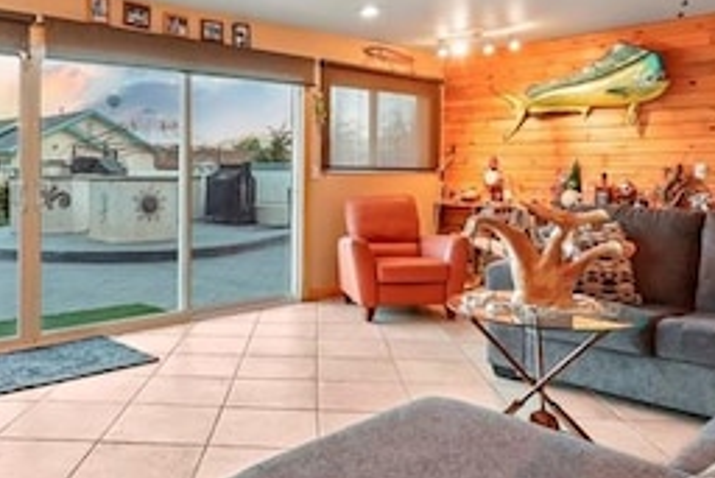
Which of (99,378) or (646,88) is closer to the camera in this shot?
(99,378)

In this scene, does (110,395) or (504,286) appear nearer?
(110,395)

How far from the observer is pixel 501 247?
2.79 meters

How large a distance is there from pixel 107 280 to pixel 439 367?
3.02m

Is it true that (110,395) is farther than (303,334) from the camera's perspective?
No

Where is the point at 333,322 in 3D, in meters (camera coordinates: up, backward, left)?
(-0.58, -4.95, 0.23)

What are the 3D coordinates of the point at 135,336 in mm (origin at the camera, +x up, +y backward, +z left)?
(-628, -4266, 1482)

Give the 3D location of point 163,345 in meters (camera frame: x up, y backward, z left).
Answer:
(-0.65, -4.12, 1.25)

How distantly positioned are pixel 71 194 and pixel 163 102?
991 mm

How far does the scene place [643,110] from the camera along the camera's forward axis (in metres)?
5.83

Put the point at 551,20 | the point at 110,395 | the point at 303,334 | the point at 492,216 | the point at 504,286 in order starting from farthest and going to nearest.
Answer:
1. the point at 551,20
2. the point at 303,334
3. the point at 504,286
4. the point at 110,395
5. the point at 492,216

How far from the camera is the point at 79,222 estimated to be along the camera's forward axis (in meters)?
4.58

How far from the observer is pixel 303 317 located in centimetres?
507

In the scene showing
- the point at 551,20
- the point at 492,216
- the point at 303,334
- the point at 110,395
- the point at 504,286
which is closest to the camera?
the point at 492,216

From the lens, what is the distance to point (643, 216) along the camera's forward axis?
12.9ft

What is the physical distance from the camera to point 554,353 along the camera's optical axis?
369cm

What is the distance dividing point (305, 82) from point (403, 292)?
1.83 metres

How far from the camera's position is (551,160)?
20.7 feet

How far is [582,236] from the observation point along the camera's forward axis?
339 centimetres

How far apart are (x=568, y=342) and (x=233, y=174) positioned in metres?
2.89

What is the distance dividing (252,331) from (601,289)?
2.15 m

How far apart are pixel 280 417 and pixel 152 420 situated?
0.56 m

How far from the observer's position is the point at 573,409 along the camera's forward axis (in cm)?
339
